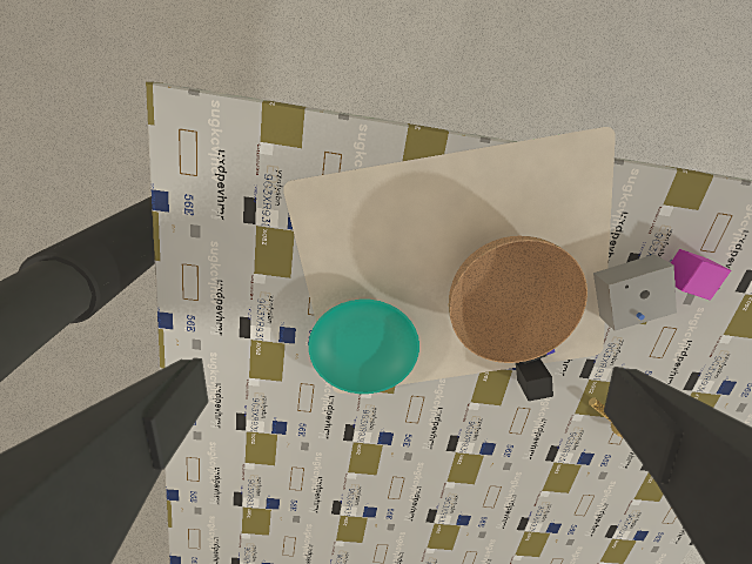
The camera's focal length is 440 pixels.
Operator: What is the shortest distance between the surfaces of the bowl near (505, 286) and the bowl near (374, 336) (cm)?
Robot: 4.6 cm
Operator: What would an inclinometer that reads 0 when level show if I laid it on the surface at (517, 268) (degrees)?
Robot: 0 degrees
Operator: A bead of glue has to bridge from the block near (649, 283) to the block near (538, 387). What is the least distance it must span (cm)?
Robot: 9.0 cm
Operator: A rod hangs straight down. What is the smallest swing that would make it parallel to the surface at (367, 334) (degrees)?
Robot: 90 degrees
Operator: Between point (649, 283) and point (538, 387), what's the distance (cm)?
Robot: 17.3 cm
